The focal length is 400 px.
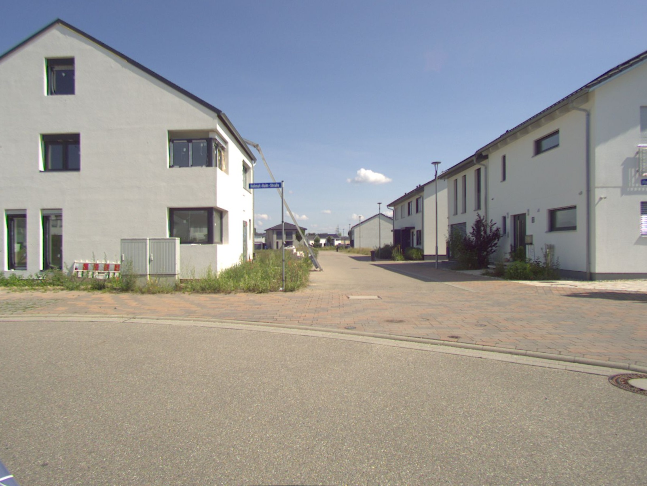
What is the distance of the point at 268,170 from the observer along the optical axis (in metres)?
19.3

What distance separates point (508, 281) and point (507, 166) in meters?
7.97

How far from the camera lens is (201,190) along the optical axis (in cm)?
1451

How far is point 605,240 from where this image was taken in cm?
1383

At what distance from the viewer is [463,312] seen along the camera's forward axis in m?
8.00

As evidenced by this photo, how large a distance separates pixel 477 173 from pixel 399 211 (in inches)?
854

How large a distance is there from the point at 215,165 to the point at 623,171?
14.0 m

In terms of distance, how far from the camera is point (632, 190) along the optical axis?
1382cm

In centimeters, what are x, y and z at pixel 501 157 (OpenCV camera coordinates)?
(868, -408, 2058)

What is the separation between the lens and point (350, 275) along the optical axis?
18.0m

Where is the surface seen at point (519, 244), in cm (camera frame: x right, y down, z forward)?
(882, 4, 1904)

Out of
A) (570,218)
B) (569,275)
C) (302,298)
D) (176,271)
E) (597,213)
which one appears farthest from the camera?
(570,218)

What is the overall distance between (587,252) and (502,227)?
637cm

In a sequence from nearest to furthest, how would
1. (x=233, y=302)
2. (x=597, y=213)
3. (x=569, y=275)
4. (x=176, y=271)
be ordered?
1. (x=233, y=302)
2. (x=176, y=271)
3. (x=597, y=213)
4. (x=569, y=275)

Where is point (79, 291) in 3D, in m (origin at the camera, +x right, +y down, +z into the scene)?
(-6.75, 1.31, 10.67)

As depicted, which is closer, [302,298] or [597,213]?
[302,298]

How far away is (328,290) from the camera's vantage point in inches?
447

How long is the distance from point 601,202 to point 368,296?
898 cm

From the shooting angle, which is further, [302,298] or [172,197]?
[172,197]

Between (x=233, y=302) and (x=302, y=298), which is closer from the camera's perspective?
(x=233, y=302)

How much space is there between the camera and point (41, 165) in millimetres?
14530

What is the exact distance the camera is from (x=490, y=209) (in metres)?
22.0

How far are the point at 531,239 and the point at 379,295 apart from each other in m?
10.5
